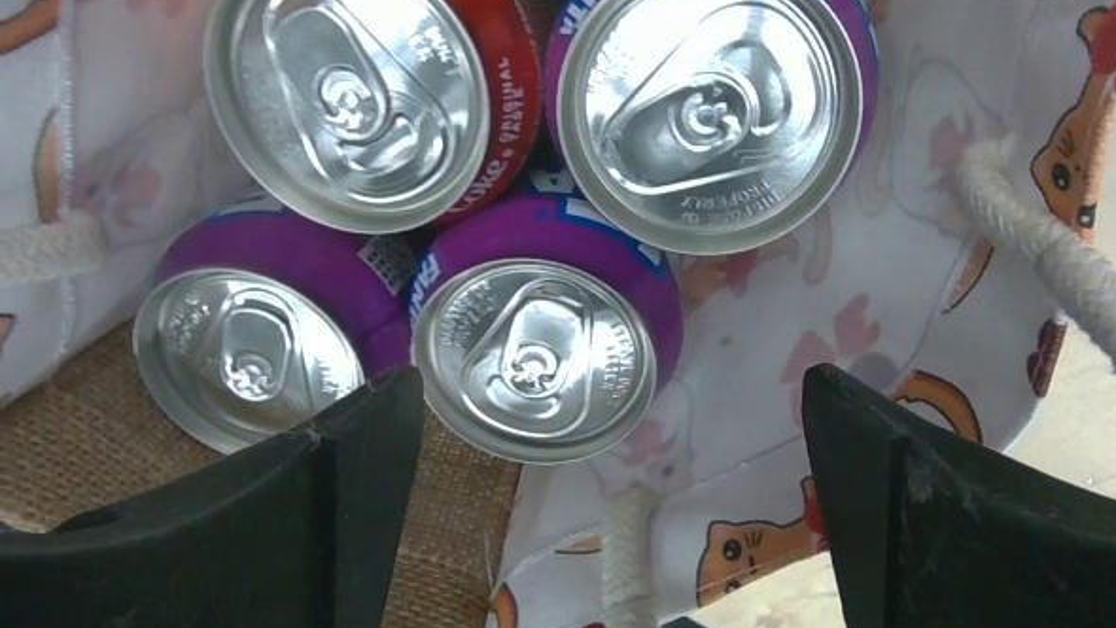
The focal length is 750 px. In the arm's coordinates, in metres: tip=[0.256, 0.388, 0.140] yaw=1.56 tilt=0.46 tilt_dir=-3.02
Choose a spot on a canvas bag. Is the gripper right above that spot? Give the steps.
Canvas bag: at (61, 471)
Spot straight below the gripper: (616, 353)
Error right in the picture ≈ -0.116 m
Error up in the picture ≈ -0.020 m
Picture right, in the arm's axes = (cos(yaw), sin(yaw)) = (cos(1.56), sin(1.56)) = (0.011, 1.000)
Picture up, in the arm's axes = (-sin(yaw), cos(yaw)) = (-1.000, 0.011)
Move = error right × picture right + error up × picture up = -0.116 × (0.011, 1.000) + (-0.020) × (-1.000, 0.011) = (0.019, -0.116) m
New position = tip + move = (0.256, 0.388) + (0.019, -0.116) = (0.275, 0.272) m
Length of the move = √(0.019² + (-0.116)²) = 0.118 m
Lined up (within 0.02 m)? 0.118 ≥ 0.02, so no
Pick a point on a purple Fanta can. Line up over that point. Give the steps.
Purple Fanta can: at (712, 55)
Spot straight below the gripper: (616, 353)
Error right in the picture ≈ 0.017 m
Error up in the picture ≈ 0.061 m
Picture right, in the arm's axes = (cos(yaw), sin(yaw)) = (cos(1.56), sin(1.56)) = (0.011, 1.000)
Picture up, in the arm's axes = (-sin(yaw), cos(yaw)) = (-1.000, 0.011)
Move = error right × picture right + error up × picture up = 0.017 × (0.011, 1.000) + 0.061 × (-1.000, 0.011) = (-0.061, 0.018) m
New position = tip + move = (0.256, 0.388) + (-0.061, 0.018) = (0.195, 0.406) m
Length of the move = √((-0.061)² + 0.018²) = 0.064 m
Lined up before the move (within 0.02 m)? 0.064 ≥ 0.02, so no
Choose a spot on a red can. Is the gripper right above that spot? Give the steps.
Red can: at (473, 63)
Spot straight below the gripper: (616, 353)
Error right in the picture ≈ -0.025 m
Error up in the picture ≈ 0.060 m
Picture right, in the arm's axes = (cos(yaw), sin(yaw)) = (cos(1.56), sin(1.56)) = (0.011, 1.000)
Picture up, in the arm's axes = (-sin(yaw), cos(yaw)) = (-1.000, 0.011)
Move = error right × picture right + error up × picture up = -0.025 × (0.011, 1.000) + 0.060 × (-1.000, 0.011) = (-0.060, -0.024) m
New position = tip + move = (0.256, 0.388) + (-0.060, -0.024) = (0.196, 0.364) m
Length of the move = √((-0.060)² + (-0.024)²) = 0.065 m
Lined up (within 0.02 m)? 0.065 ≥ 0.02, so no
